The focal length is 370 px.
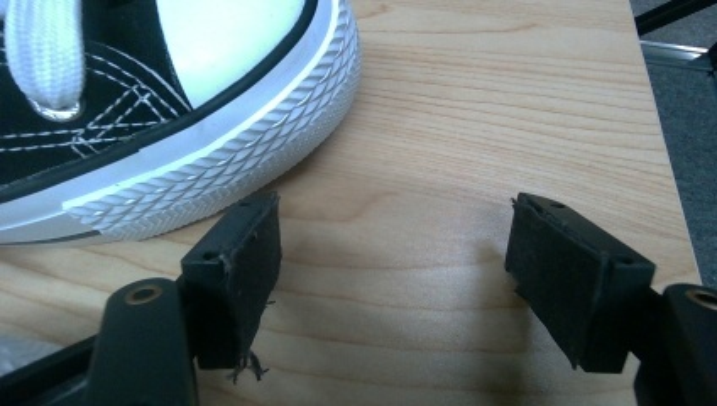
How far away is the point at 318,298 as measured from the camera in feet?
0.333

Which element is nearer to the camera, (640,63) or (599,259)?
(599,259)

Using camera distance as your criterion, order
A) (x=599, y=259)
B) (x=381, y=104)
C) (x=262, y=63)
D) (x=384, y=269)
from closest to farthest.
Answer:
(x=599, y=259) < (x=262, y=63) < (x=384, y=269) < (x=381, y=104)

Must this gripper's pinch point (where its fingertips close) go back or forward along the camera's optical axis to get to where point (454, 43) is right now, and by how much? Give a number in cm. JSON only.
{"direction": "forward", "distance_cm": 4.1}

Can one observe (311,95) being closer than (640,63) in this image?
Yes

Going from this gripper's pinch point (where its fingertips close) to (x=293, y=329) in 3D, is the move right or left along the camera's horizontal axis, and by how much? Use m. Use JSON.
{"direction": "left", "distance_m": 0.026}

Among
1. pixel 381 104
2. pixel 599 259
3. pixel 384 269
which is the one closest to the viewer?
pixel 599 259

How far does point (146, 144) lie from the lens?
0.081 m

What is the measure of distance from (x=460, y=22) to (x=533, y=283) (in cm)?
12.6

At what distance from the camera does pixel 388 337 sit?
96 mm

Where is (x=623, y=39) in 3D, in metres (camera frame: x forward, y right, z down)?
(0.154, 0.112, -0.069)

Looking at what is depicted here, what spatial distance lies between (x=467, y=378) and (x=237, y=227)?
0.218ft

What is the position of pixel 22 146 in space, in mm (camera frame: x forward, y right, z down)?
(77, -71, -12)

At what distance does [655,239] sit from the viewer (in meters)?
0.109

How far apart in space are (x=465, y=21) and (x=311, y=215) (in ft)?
0.373

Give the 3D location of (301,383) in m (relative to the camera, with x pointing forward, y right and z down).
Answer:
(0.091, -0.014, 0.045)

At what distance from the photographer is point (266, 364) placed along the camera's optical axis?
93mm

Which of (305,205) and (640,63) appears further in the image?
(640,63)

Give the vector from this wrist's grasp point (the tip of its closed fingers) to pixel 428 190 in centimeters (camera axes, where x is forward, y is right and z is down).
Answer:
(0.6, 1.4, -1.0)

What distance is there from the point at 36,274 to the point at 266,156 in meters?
0.078

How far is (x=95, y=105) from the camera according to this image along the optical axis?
0.079 metres

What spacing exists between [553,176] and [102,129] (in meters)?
0.127

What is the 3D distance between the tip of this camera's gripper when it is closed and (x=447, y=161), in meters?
0.031

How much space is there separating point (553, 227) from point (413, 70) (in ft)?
0.308

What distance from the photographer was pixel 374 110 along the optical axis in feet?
0.444

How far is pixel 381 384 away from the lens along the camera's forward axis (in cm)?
9.1

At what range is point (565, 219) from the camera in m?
0.074
